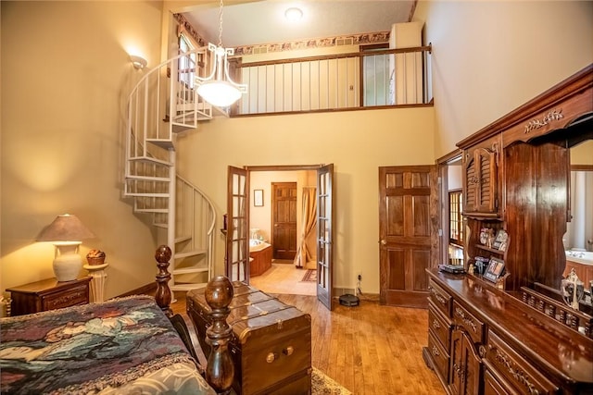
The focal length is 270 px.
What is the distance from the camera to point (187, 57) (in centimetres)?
480

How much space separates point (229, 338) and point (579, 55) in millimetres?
2176

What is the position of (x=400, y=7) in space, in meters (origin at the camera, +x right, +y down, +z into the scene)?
(1.89, -3.44, 4.91)

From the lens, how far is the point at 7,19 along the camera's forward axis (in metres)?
2.47

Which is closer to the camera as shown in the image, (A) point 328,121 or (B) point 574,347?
(B) point 574,347

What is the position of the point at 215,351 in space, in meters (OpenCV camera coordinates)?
(-0.35, 0.66, 1.16)

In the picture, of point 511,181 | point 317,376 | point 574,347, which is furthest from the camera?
point 317,376

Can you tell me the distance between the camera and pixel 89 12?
3.27 meters

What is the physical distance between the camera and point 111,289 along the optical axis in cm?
362

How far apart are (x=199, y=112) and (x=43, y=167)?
1.90 m

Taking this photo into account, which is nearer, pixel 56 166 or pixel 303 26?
pixel 56 166

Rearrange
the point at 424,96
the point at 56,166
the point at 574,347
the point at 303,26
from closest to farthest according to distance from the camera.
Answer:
the point at 574,347 → the point at 56,166 → the point at 424,96 → the point at 303,26

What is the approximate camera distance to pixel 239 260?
423 centimetres

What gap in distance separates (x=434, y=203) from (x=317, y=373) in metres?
2.67

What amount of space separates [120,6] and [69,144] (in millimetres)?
2178

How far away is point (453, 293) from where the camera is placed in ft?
6.04

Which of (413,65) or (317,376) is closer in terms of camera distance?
(317,376)

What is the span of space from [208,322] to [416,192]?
3161 mm

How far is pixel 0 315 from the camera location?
7.77 ft

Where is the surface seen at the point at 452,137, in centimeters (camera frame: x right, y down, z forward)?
(185, -71, 321)

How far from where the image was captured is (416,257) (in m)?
3.81

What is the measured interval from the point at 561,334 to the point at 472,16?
9.23 feet

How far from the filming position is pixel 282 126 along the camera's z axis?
4.38m
